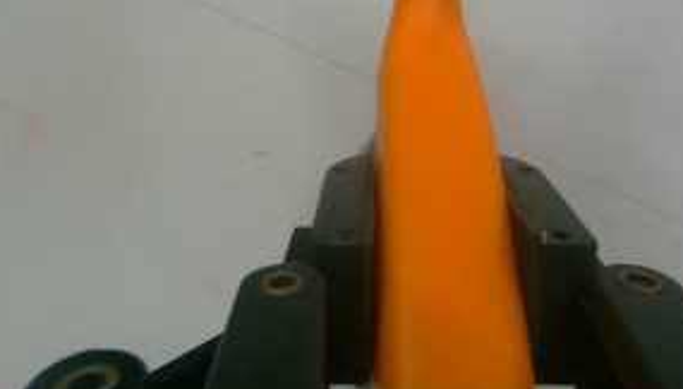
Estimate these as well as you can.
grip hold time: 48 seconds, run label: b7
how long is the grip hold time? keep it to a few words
48 seconds
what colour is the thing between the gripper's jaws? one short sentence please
it's bright orange.
Depth to the surface at (269, 56), please. In cm, please. Round it. Answer in JSON.
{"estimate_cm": 22}
What's the camera's distance to the surface at (49, 284)? In cm, please. Round it. Answer in JSON.
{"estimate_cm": 19}
Please verify whether the lens is less than 3 cm from the orange handle located at (439, 243). Answer in JSON.
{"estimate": false}
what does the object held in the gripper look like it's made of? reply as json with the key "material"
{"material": "plastic"}
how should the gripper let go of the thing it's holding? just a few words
lower it gently, then open the jaws
